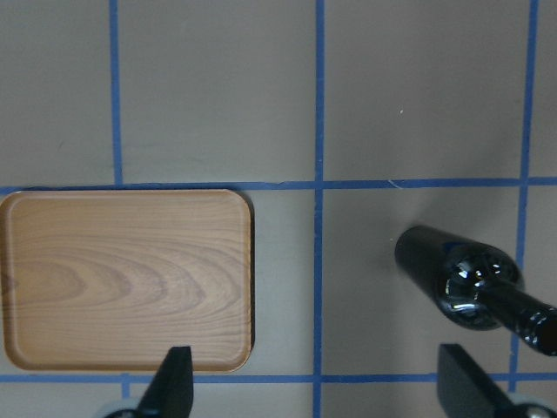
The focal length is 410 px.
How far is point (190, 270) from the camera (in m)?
0.462
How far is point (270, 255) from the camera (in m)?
0.463
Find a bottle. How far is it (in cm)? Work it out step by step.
Location: (468, 278)
Edges: (466, 327), (493, 247)
Span in the image = √((493 − 466)² + (327 − 247)²) = 84 px
Actual span ≈ 6.8 cm
Depth = focal length × actual span / span in the image = 410 × 6.8 / 84 = 33.2 cm
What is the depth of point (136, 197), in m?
0.451
